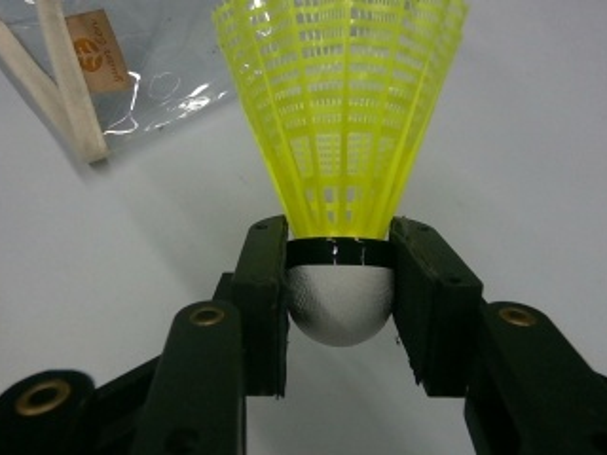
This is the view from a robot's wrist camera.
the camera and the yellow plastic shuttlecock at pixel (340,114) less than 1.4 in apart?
No
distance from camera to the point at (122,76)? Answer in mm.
173
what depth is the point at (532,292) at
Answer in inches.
6.0
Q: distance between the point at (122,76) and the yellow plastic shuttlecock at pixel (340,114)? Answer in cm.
13.5
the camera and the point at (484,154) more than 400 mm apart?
No
